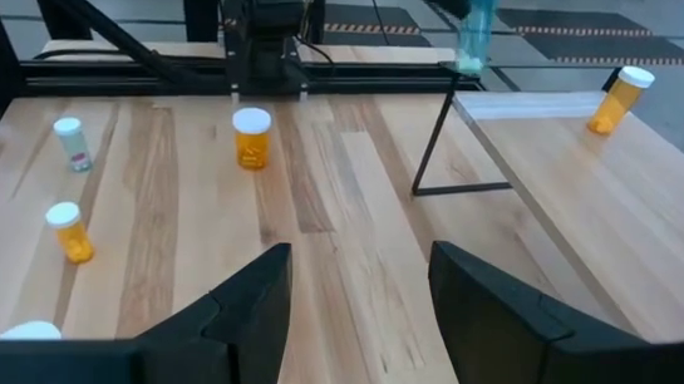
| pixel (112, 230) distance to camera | 16.5 inches |
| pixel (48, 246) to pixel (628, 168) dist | 21.9 inches |
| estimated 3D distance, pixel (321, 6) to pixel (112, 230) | 45.9 inches |
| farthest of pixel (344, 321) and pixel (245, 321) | pixel (344, 321) |
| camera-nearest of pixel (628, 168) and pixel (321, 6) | pixel (628, 168) |
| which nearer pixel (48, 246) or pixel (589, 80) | pixel (48, 246) |
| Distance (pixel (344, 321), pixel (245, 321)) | 13.3 inches |
